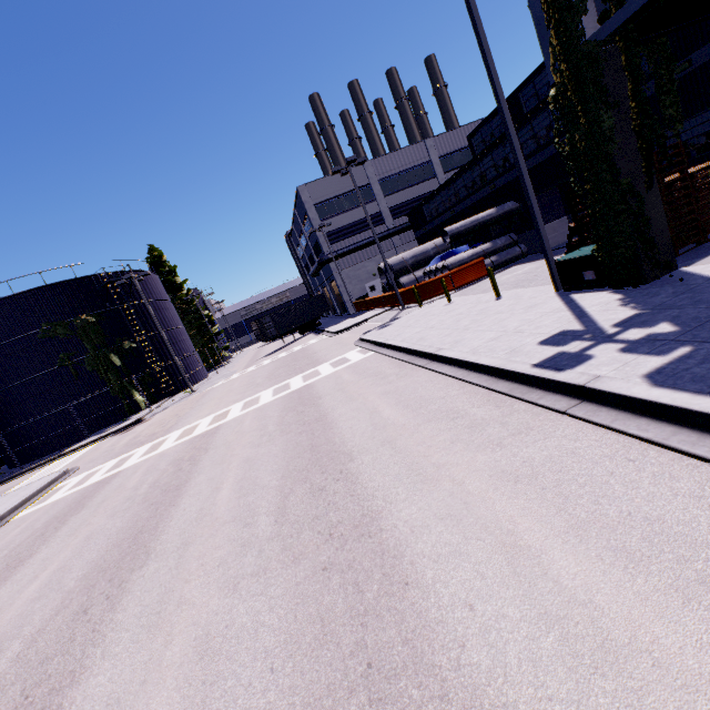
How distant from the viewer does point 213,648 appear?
3580mm

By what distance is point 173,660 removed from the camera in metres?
3.64

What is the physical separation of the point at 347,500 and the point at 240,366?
33.5 meters

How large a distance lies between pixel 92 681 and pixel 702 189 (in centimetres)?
1668

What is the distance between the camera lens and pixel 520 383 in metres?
6.30

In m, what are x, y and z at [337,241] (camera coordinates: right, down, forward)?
(-1.96, -12.96, 40.47)

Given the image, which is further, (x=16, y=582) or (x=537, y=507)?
(x=16, y=582)

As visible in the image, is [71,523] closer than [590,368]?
No

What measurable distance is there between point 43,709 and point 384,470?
4546mm

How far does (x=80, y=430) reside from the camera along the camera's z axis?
94.1 feet

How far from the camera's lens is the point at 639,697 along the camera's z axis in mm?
2021

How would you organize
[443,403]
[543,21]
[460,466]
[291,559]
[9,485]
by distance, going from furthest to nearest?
1. [9,485]
2. [543,21]
3. [443,403]
4. [460,466]
5. [291,559]

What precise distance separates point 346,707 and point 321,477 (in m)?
3.62

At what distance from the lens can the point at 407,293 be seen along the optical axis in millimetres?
24469

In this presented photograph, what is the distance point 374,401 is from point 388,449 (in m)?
2.81

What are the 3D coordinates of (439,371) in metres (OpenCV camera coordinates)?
(2.10, 0.40, 8.78)

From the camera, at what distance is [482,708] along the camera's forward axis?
2262 mm

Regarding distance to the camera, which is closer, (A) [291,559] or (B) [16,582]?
(A) [291,559]

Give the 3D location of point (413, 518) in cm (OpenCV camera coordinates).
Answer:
(69, 194, 420)

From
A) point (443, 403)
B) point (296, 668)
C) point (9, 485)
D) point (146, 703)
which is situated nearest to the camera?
point (296, 668)

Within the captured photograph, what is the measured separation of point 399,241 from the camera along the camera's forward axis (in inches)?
1644

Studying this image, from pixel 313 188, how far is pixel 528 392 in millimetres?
39304

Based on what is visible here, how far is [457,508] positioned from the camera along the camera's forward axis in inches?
160
